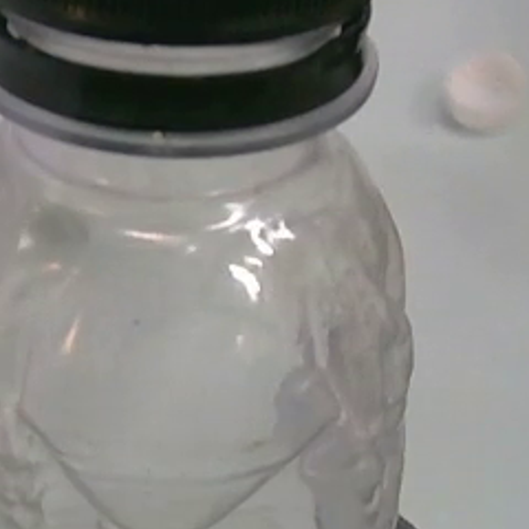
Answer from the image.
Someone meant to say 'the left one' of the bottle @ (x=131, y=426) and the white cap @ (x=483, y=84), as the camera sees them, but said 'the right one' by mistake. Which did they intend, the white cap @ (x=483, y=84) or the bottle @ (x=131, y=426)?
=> the bottle
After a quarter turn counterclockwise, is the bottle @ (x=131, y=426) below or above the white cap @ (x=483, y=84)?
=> below
